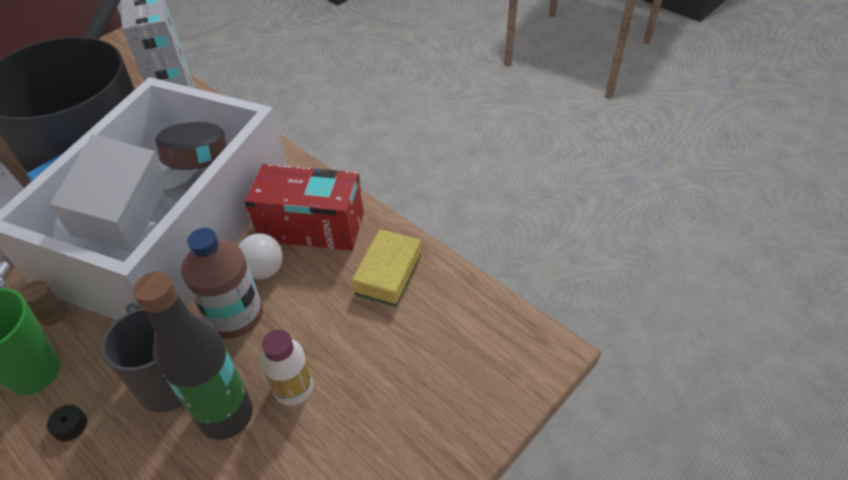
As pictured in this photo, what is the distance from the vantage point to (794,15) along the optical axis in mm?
2487

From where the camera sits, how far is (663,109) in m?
2.13

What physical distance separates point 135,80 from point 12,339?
1.962 feet

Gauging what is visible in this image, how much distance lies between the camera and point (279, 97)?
2.23 m

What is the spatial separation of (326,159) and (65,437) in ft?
4.63

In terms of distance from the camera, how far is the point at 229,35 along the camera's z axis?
2.49 meters

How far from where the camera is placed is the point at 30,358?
0.68 metres

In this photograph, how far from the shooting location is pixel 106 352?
65.0 cm

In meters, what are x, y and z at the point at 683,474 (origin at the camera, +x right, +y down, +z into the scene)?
(0.541, 0.489, 1.344)

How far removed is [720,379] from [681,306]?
0.21m

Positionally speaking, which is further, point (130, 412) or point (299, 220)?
point (299, 220)

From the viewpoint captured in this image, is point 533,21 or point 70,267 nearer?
point 70,267

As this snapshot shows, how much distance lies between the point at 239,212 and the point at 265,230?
43 mm

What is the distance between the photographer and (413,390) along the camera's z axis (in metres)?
0.71

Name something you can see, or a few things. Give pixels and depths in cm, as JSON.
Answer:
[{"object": "cylinder", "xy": [43, 302], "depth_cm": 75.3}]

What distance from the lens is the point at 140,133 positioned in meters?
0.90

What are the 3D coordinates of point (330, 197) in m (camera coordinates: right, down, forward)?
(-0.116, -0.053, 0.803)

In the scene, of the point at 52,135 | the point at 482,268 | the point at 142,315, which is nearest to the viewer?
the point at 142,315
